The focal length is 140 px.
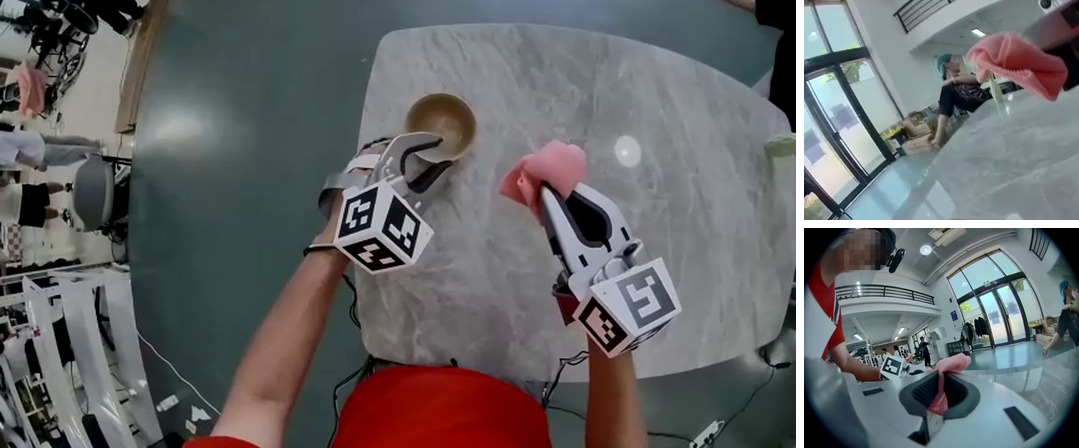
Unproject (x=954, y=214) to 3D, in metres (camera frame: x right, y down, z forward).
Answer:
(0.020, 0.194, 0.225)

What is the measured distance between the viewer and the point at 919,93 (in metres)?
4.18

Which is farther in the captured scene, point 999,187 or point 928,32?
point 928,32

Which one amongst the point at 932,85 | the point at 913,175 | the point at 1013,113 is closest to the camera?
the point at 1013,113

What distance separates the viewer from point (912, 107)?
12.547 ft

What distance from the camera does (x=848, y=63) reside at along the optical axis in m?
3.11

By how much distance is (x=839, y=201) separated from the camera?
2.01 metres

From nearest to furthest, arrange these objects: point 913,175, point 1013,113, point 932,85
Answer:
point 1013,113 < point 913,175 < point 932,85

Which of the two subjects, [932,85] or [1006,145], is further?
[932,85]

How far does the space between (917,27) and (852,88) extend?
2.30m

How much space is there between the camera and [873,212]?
1563mm

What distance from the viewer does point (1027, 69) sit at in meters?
0.14

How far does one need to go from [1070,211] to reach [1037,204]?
0.177 ft

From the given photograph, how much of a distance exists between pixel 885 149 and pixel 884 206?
1.63m

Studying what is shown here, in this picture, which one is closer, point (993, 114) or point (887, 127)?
point (993, 114)

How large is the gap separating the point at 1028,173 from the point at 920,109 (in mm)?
3845

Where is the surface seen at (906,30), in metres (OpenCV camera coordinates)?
(-1.015, -2.308, 4.282)

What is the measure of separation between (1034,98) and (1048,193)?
582 mm

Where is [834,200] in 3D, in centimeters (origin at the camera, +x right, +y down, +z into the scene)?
(-191.2, 134.5, 194.1)

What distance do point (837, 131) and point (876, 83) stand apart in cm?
147.9

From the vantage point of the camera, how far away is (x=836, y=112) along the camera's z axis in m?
2.60

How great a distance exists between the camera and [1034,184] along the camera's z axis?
0.20 metres

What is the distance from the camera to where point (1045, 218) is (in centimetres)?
13.1
